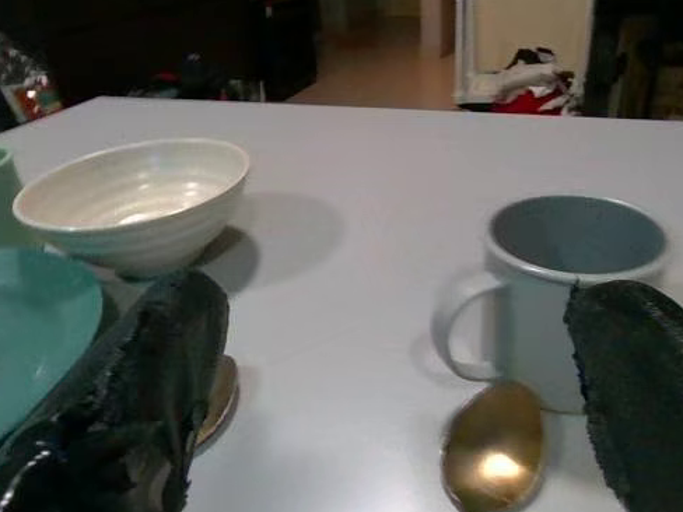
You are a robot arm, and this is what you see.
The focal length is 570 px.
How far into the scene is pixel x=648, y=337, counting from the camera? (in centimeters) I'd say 7.5 cm.
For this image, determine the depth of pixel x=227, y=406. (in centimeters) It's about 28.4 cm away.
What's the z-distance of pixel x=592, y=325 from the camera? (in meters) 0.089 m or so.
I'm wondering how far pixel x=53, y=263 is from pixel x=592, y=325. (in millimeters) The distance is about 355 mm.
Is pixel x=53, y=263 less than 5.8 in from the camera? No
